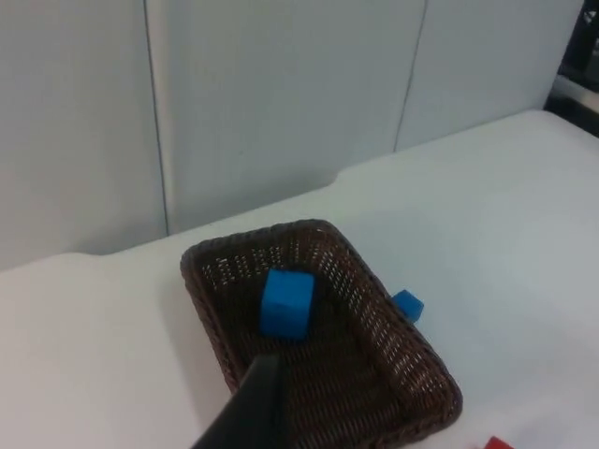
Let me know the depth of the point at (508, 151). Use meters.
0.988 m
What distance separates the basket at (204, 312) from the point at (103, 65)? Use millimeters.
271 mm
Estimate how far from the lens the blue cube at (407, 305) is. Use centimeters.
63.8 cm
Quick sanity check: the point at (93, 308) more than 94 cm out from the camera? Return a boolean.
False
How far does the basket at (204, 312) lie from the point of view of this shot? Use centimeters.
55.5 cm
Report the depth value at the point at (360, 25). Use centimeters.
74.1 cm
